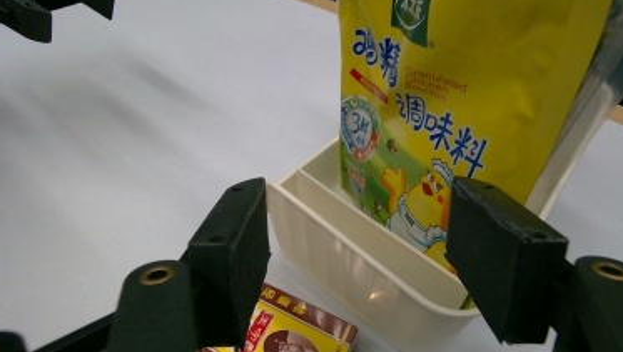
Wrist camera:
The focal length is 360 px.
Does the spot at (x=570, y=227) or the spot at (x=17, y=74) sit farther from the camera?
=> The spot at (x=17, y=74).
What depth would a depth sensor at the camera report for the spot at (x=491, y=309)?
=> 7.8 cm.
Do you think the spot at (x=543, y=55) or the spot at (x=227, y=222) is closer to the camera?
=> The spot at (x=227, y=222).
What is the depth value of the spot at (x=241, y=224)?
=> 7.7 cm.
At what distance from the camera does the spot at (x=500, y=269) appear?
=> 7.5 cm.
